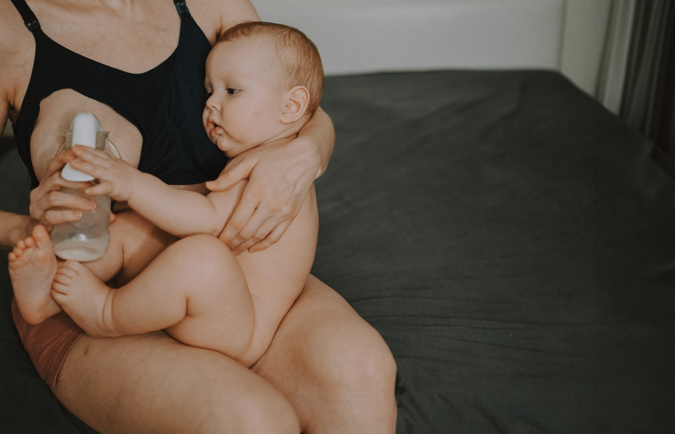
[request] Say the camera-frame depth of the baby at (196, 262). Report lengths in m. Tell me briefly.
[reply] Close to 0.756 metres.
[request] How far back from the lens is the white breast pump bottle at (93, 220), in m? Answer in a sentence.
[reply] It's 0.753 metres away.
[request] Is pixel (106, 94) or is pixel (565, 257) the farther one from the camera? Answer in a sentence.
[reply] Pixel (565, 257) is the more distant one.
